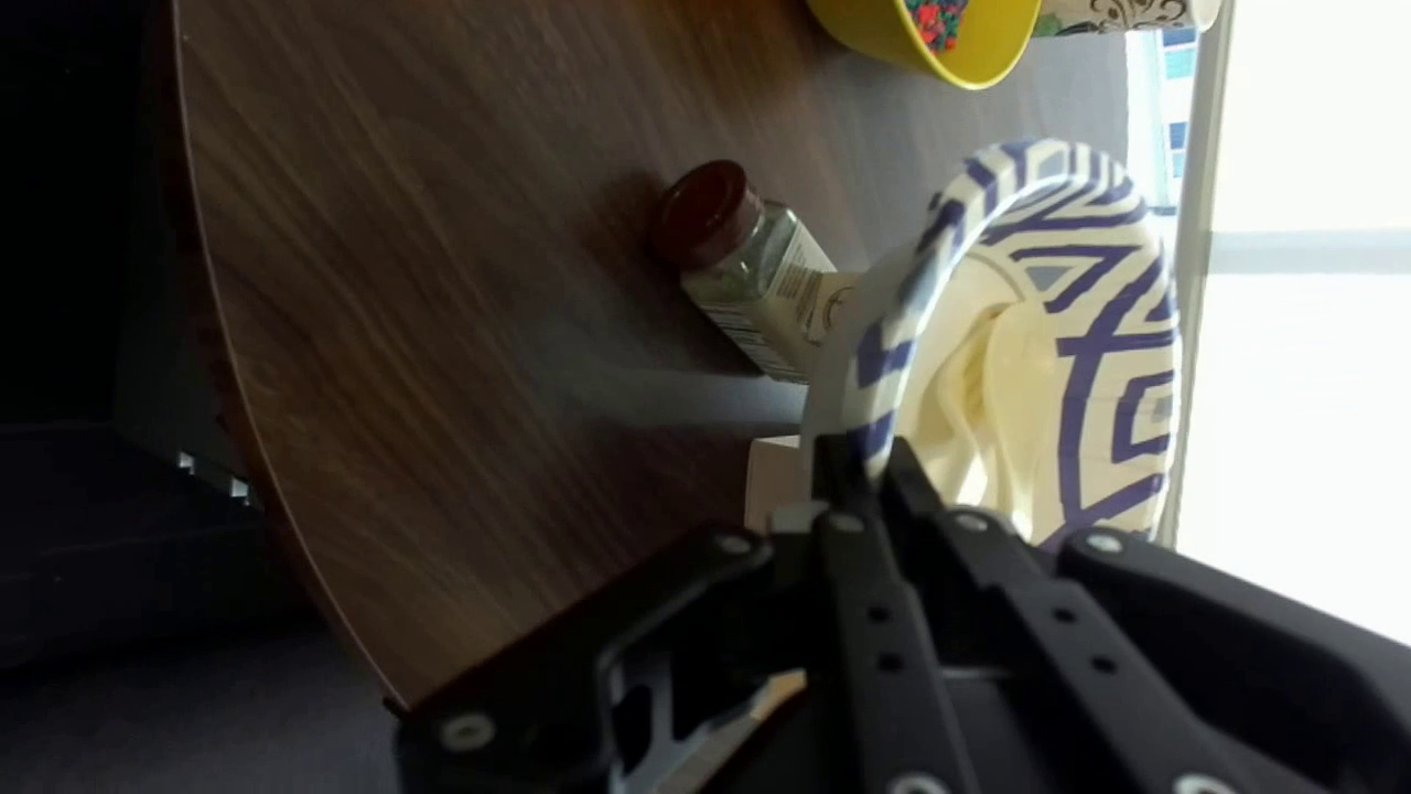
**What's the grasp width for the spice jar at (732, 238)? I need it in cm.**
Roughly 5.1cm.

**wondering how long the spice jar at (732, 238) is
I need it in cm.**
Roughly 7.6cm.

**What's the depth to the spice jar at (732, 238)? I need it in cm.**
Roughly 29.9cm.

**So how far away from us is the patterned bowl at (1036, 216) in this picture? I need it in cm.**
Roughly 19.5cm.

